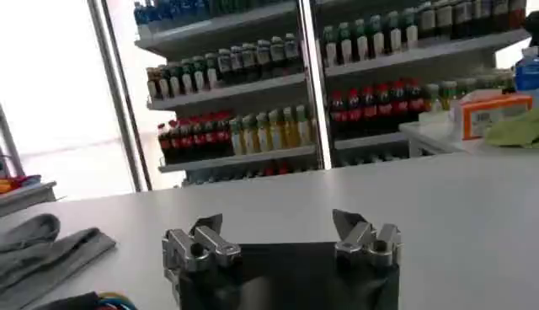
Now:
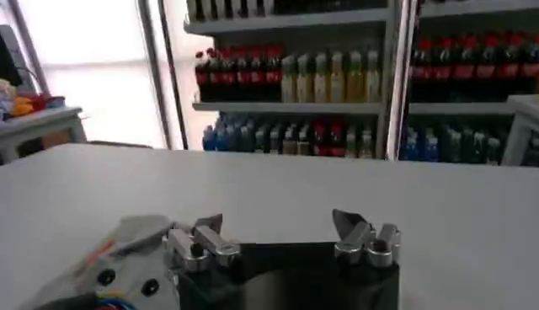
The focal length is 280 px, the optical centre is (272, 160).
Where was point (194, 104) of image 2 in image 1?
[160, 168]
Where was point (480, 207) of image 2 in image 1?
[321, 188]
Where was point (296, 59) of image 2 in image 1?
[241, 119]
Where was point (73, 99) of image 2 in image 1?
[48, 178]
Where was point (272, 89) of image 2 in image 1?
[224, 146]
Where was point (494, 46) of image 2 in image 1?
[387, 90]
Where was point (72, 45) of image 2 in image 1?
[49, 133]
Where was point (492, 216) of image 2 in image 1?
[325, 191]
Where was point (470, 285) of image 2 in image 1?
[285, 221]
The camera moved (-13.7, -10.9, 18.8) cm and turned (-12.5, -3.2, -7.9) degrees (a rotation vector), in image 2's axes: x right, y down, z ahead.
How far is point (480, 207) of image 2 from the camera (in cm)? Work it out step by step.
Same point in image 1: (321, 188)
Lens distortion: small
Without the rotation = (321, 188) rotated by (12.5, 3.2, 7.9) degrees = (337, 134)
Parallax in x = 337 − 480 = -143 px
Pixels from centre = 337 − 272 = 65 px
Depth = (focal length × move right − pixels from centre × move ahead) ÷ parallax = (280 × (-13.7) − 65 × 18.8) ÷ (-143) = (-3836 − 1222) ÷ (-143) = -5058 ÷ (-143) = 35.4 cm
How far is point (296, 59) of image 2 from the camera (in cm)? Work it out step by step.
Same point in image 1: (241, 119)
Lens distortion: small
Without the rotation = (241, 119) rotated by (12.5, 3.2, 7.9) degrees = (266, 51)
Parallax in x = 266 − 296 = -30 px
Pixels from centre = 266 − 272 = -6 px
Depth = (focal length × move right − pixels from centre × move ahead) ÷ parallax = (280 × (-13.7) − (-6) × 18.8) ÷ (-30) = (-3836 − (-112.8)) ÷ (-30) = -3723.2 ÷ (-30) = 124.1 cm
